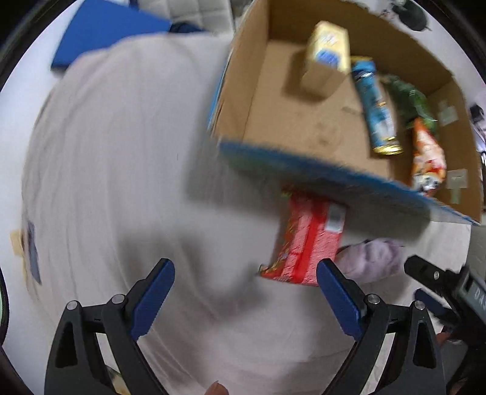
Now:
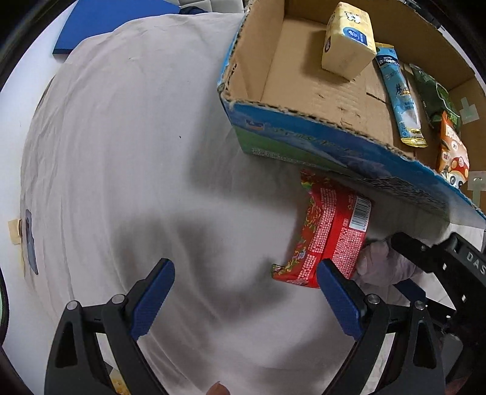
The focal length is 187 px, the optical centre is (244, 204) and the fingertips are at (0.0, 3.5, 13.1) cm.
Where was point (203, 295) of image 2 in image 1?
[201, 294]
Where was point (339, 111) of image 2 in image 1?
[316, 130]
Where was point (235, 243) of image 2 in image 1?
[228, 247]
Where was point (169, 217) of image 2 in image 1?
[169, 226]
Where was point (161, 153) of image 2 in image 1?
[160, 171]
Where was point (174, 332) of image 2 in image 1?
[176, 331]
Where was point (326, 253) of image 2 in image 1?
[305, 252]
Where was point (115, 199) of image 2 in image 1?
[118, 212]
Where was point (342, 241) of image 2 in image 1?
[319, 242]
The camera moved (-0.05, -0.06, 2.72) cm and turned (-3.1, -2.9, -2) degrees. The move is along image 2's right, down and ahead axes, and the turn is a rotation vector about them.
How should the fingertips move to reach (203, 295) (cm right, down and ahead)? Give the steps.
Match in image 1: (201, 294)
Lens distortion: noticeable, but triangulation still works here
With the camera's turn undone = (201, 294) rotated by (3.1, 2.9, 2) degrees = (209, 280)
Parallax in y = 280 − 295 = -15 px
Pixels from centre = 280 − 204 = 76 px
Depth = (focal length × move down − pixels from centre × move ahead) ÷ parallax = (187 × (-0.06) − 76 × 2.72) ÷ (-15) = (-11.22 − 206.72) ÷ (-15) = -217.94 ÷ (-15) = 14.5 cm
Right of the camera ≈ -3.5 cm
Down from the camera ≈ 7.8 cm
Offset = (right, down, depth) − fingertips = (-3.5, 7.8, 14.5) − (0.0, 3.5, 13.1) = (-3.5, 4.3, 1.4) cm
Is that point where the fingertips would close? no
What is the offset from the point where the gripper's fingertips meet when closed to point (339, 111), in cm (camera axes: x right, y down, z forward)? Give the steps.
Match in image 1: (316, 130)
Lens distortion: too large to triangulate
Depth ≈ 15.2 cm
Right of the camera ≈ 9.4 cm
Down from the camera ≈ -9.3 cm
Offset = (right, down, depth) − fingertips = (9.4, -9.3, 15.2) − (0.0, 3.5, 13.1) = (9.4, -12.8, 2.1) cm
Is that point where the fingertips would close? no
